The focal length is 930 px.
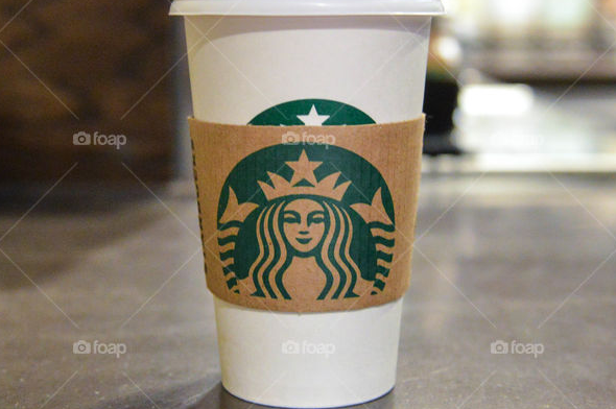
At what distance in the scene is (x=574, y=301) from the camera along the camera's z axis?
109 centimetres

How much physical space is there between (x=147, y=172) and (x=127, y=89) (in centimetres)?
16

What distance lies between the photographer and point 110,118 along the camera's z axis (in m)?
1.71

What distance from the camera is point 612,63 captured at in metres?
3.31

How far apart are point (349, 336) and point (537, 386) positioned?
0.18 metres

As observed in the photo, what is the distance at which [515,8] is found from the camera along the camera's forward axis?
3.50 m

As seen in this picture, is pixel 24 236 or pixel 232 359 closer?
pixel 232 359

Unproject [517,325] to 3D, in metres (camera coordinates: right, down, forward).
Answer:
(0.22, 0.13, 0.99)

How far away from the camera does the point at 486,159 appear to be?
6.42 feet

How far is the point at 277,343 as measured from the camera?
0.78m

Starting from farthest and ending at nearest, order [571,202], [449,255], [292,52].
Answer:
[571,202]
[449,255]
[292,52]

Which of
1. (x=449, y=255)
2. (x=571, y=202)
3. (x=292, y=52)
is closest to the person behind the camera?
(x=292, y=52)

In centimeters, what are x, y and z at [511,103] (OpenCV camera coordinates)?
(67, -33, 307)

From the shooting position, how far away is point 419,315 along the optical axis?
1.02 meters

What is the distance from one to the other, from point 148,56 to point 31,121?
0.25m

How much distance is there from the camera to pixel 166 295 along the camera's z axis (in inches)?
42.8

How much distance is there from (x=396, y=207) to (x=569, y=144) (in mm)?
2057

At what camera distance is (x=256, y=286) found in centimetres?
77

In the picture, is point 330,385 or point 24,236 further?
point 24,236

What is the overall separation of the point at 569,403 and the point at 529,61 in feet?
8.60

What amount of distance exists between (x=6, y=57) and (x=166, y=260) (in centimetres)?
67

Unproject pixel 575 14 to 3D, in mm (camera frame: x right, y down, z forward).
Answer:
(1006, -716, 3469)
